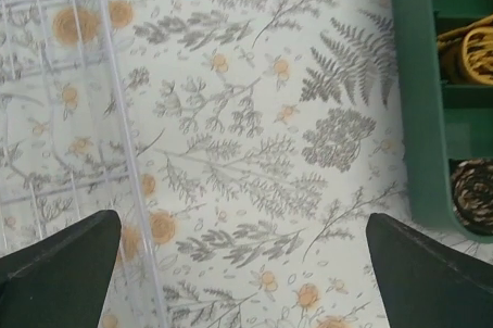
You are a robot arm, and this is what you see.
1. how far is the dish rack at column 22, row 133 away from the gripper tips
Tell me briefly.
The dish rack at column 22, row 133 sits 30.4 centimeters from the gripper's fingertips.
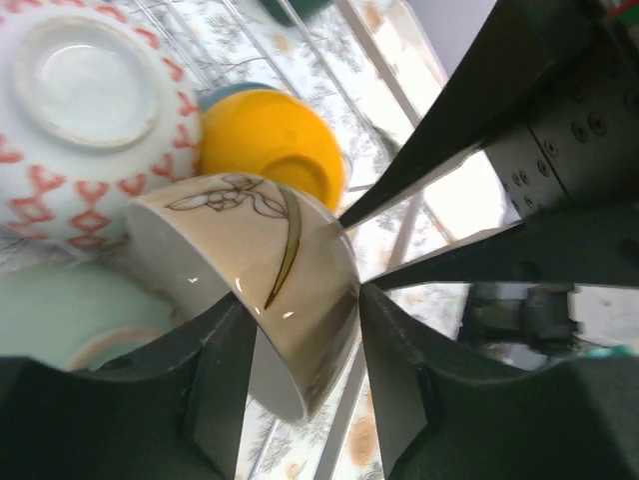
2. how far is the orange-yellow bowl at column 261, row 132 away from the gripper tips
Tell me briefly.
The orange-yellow bowl at column 261, row 132 sits 11.4 centimeters from the gripper's fingertips.
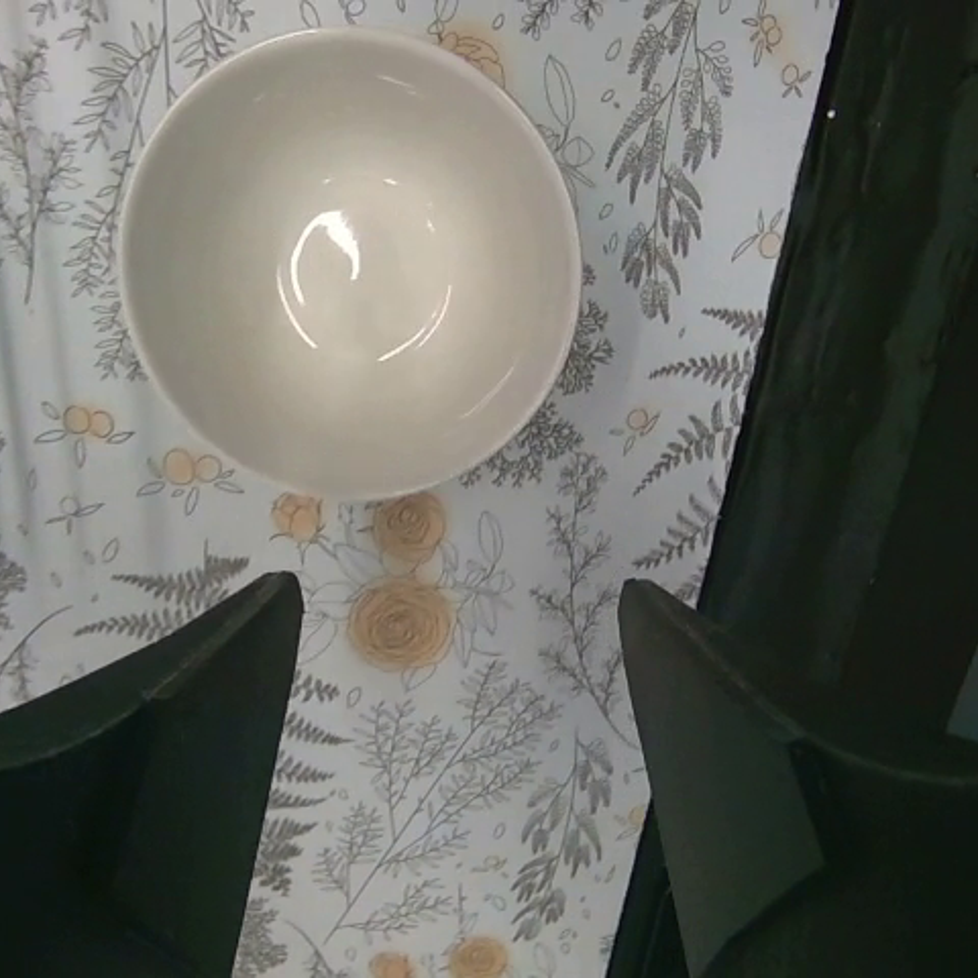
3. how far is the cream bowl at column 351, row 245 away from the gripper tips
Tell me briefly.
The cream bowl at column 351, row 245 sits 15.2 centimeters from the gripper's fingertips.
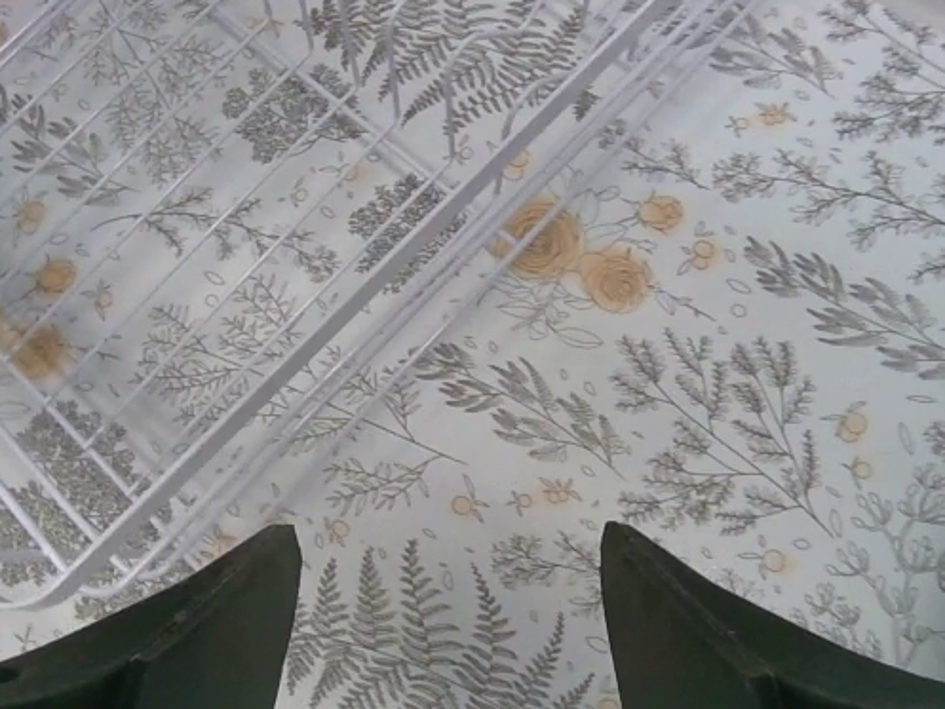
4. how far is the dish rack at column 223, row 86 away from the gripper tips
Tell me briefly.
The dish rack at column 223, row 86 sits 32.5 centimeters from the gripper's fingertips.
